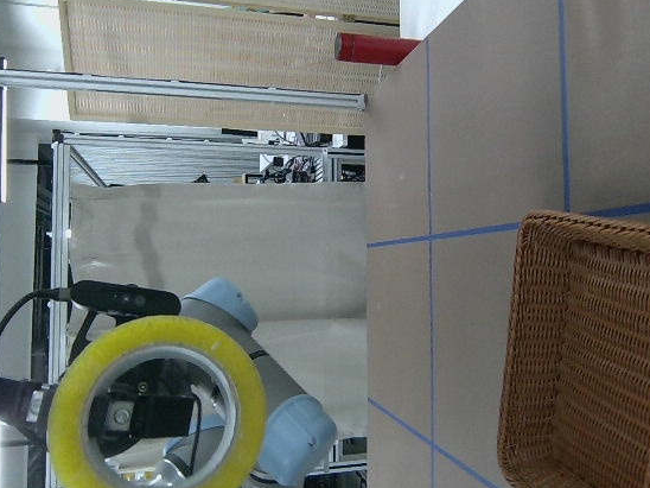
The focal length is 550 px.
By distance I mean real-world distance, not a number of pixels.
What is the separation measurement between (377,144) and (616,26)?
0.751 m

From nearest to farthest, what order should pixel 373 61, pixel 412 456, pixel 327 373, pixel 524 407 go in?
pixel 524 407 < pixel 412 456 < pixel 373 61 < pixel 327 373

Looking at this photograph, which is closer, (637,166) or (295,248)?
(637,166)

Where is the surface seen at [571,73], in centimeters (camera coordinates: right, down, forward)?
(30.8, -21.4, 68.3)

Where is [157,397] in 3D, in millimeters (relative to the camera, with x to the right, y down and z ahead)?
(-129, 118, 422)

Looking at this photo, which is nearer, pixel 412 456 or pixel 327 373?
pixel 412 456

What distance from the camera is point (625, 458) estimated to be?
55.8 cm

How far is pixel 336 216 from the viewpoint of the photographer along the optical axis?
6.000 ft

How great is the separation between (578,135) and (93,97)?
1.541 m

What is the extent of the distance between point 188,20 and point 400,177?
1.006m

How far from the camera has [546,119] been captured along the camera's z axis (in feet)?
2.387

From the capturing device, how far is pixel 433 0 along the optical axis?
130.0 cm

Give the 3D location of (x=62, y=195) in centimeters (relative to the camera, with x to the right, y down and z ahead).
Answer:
(-86.5, -16.0, 180.2)

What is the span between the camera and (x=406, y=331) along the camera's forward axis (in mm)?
1123

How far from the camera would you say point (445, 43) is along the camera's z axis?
40.06 inches

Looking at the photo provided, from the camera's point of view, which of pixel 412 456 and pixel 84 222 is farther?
pixel 84 222

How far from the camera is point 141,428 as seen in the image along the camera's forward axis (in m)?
0.411

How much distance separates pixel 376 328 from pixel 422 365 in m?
0.255

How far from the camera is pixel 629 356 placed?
56.2 centimetres

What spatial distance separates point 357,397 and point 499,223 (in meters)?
0.971

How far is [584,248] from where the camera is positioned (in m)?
0.634

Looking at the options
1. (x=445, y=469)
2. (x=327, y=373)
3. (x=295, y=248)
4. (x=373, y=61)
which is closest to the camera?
(x=445, y=469)

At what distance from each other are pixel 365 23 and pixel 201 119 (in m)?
0.693
